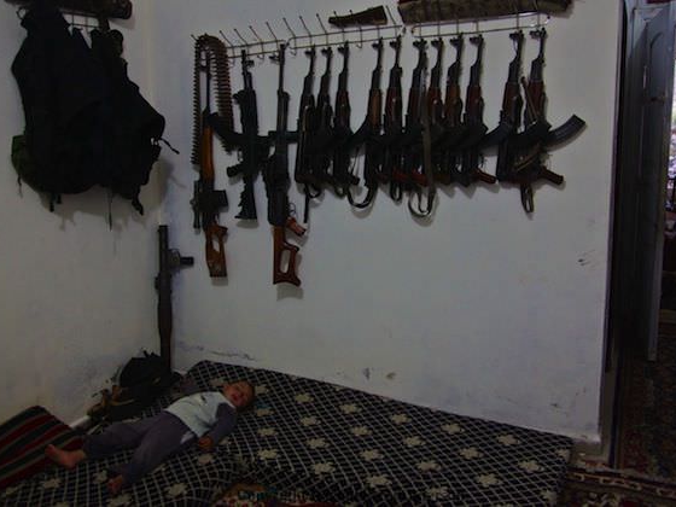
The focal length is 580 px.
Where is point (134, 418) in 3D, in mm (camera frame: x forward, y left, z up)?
(2568, 898, -728)

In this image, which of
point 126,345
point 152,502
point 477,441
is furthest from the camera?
point 126,345

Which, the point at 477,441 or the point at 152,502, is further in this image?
the point at 477,441

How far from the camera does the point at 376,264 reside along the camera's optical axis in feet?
8.51

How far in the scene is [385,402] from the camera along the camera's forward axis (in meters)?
2.64

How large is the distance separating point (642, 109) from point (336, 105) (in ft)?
7.38

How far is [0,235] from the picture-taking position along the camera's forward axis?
222cm

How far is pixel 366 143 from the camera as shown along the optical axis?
8.04 ft

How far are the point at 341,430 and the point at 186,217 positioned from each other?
4.29 feet

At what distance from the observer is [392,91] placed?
2383 millimetres

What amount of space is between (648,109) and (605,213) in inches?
67.0

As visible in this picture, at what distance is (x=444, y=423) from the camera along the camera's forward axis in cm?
246

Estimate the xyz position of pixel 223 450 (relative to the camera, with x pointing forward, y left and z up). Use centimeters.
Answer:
(226, 44, -77)

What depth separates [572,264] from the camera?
2.25 m

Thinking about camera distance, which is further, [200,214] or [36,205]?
[200,214]

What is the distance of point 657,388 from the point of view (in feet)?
9.77

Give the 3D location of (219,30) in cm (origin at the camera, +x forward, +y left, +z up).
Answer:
(271, 56, 104)

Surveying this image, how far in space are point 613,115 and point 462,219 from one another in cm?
68

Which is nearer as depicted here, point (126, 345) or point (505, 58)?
point (505, 58)

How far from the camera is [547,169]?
2.21m

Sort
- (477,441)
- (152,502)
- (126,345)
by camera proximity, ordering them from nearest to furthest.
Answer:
(152,502), (477,441), (126,345)

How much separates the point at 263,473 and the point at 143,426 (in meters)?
0.54

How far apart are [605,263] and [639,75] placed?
6.70 feet
